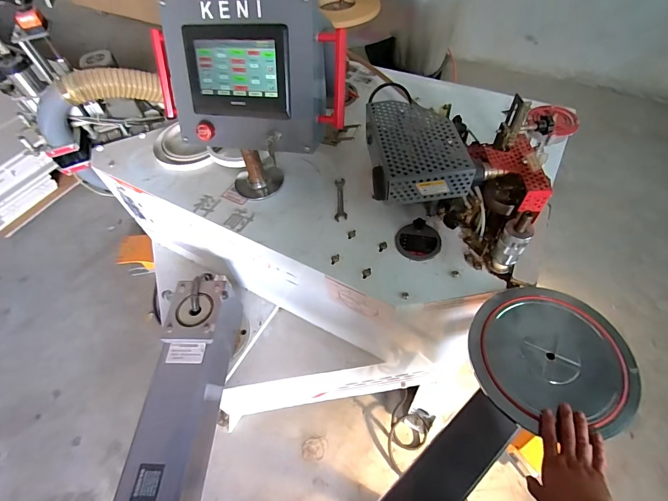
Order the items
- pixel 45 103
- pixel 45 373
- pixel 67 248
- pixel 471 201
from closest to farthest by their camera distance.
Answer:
pixel 471 201 → pixel 45 103 → pixel 45 373 → pixel 67 248

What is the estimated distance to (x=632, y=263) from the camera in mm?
1765

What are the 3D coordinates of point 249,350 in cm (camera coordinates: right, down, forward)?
(-27.5, 32.4, 113.7)

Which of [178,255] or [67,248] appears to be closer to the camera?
[178,255]

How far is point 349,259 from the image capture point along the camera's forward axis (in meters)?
0.84

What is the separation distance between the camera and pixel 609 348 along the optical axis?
0.66 m

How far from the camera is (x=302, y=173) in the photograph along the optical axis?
1.01 metres

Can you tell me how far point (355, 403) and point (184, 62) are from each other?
4.352 feet

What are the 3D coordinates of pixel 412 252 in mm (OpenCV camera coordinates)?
(186, 6, 833)

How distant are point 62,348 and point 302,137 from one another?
5.654 feet

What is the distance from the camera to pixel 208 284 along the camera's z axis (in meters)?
1.04

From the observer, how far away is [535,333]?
2.267 feet

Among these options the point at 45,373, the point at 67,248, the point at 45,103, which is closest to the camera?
the point at 45,103

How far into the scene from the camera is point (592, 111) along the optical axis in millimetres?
2267

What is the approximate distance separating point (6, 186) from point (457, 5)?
9.569 ft

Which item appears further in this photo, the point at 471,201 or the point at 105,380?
the point at 105,380

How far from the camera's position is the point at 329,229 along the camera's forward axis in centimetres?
89.0

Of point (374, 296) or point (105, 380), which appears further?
point (105, 380)

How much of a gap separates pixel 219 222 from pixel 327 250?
12.07 inches

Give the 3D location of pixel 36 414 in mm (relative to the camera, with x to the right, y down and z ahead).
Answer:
(-1299, 716, 1531)

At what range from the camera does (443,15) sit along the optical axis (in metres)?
2.28

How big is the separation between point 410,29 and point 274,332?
6.971 feet

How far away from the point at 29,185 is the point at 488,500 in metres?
2.70
